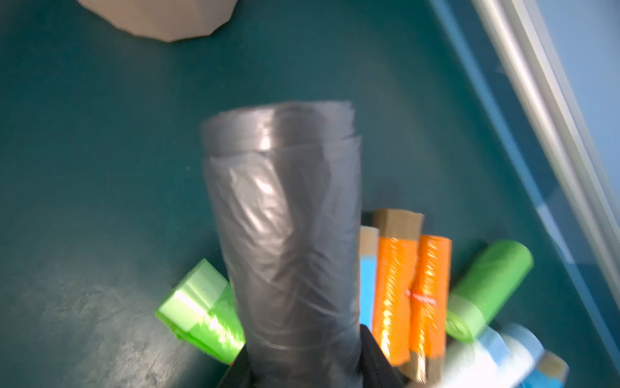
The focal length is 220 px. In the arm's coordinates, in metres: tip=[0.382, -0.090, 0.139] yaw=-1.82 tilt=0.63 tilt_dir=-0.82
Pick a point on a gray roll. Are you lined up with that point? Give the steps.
Gray roll: pixel (283, 178)
Going straight down, the gripper lands at: (259, 269)
Gap right in the picture ≈ -0.021 m, ignoring height (the point only appears right of the landing spot because of the viewpoint)
Gap up in the picture ≈ 0.055 m
Picture right, in the arm's axes = (cos(yaw), sin(yaw)) = (cos(-1.82), sin(-1.82)) = (-0.247, -0.969)
Picture up, in the arm's axes = (-sin(yaw), cos(yaw)) = (0.969, -0.247)
Move = gap right × picture right + gap up × picture up = -0.021 × (-0.247, -0.969) + 0.055 × (0.969, -0.247) = (0.058, 0.007) m
Goal = tip + move = (0.382, -0.090) + (0.058, 0.007) = (0.440, -0.083) m
Length of the move = √(0.058² + 0.007²) = 0.058 m
Lined up (within 0.02 m)? 0.058 ≥ 0.02, so no
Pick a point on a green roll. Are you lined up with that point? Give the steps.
Green roll: pixel (498, 271)
Going straight down, the gripper lands at: (259, 269)
Gap right in the picture ≈ 0.284 m
Gap up in the picture ≈ -0.014 m
Picture right, in the arm's axes = (cos(yaw), sin(yaw)) = (cos(-1.82), sin(-1.82)) = (-0.247, -0.969)
Picture up, in the arm's axes = (-sin(yaw), cos(yaw)) = (0.969, -0.247)
Move = gap right × picture right + gap up × picture up = 0.284 × (-0.247, -0.969) + (-0.014) × (0.969, -0.247) = (-0.084, -0.272) m
Goal = tip + move = (0.382, -0.090) + (-0.084, -0.272) = (0.298, -0.362) m
Length of the move = √((-0.084)² + (-0.272)²) = 0.285 m
Lined up (within 0.02 m)? 0.285 ≥ 0.02, so no
